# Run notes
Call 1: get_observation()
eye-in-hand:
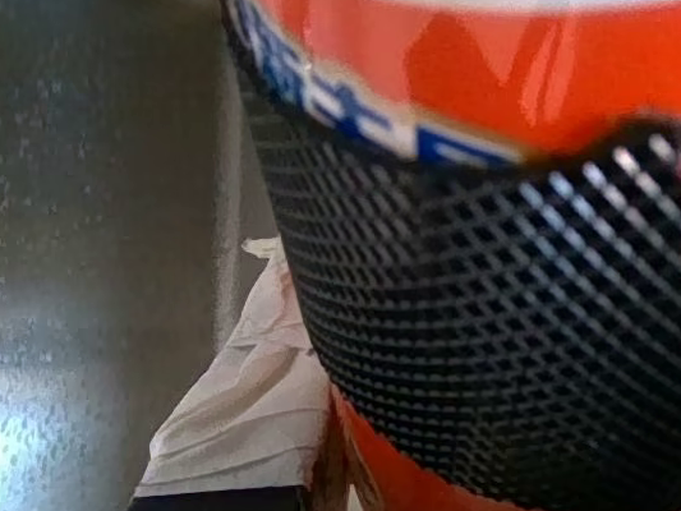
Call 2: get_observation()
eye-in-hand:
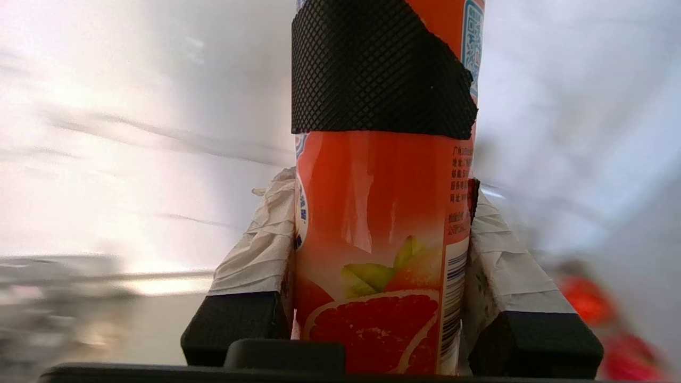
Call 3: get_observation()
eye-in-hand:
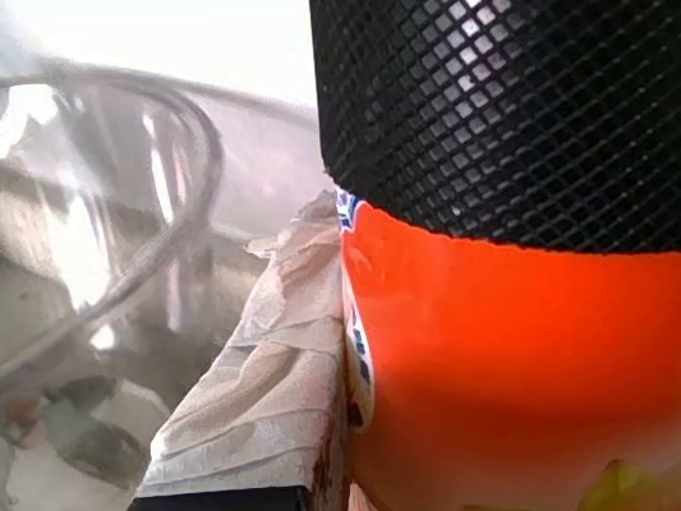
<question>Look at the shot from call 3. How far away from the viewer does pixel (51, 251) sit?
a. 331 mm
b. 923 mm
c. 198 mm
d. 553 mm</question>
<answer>a</answer>
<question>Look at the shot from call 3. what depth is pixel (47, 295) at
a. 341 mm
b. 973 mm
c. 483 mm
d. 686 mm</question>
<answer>a</answer>
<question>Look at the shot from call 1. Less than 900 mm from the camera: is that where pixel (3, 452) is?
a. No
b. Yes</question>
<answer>b</answer>
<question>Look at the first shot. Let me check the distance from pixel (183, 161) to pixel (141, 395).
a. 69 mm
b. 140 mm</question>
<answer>b</answer>
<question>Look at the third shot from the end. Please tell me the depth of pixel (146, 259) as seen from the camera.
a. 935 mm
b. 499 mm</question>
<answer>b</answer>
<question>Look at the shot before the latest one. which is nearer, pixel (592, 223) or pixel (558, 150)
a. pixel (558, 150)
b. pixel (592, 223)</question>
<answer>a</answer>
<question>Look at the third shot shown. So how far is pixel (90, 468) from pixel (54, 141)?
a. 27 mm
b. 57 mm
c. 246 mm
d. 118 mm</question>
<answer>d</answer>
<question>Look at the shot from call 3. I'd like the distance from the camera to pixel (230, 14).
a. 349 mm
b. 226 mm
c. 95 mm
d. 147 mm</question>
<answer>b</answer>
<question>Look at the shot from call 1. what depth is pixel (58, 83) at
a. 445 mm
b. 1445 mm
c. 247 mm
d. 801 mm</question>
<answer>a</answer>
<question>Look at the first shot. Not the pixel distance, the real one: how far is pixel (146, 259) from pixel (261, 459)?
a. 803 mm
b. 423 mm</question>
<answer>b</answer>
